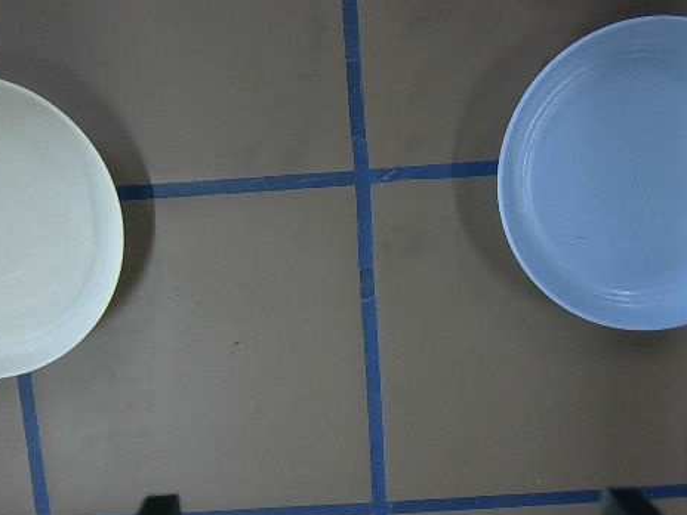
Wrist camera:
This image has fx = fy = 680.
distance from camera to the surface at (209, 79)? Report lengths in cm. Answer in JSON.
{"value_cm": 45.7}
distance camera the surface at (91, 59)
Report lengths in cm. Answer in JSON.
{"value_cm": 45.6}
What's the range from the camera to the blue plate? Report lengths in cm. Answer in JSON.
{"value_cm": 46.1}
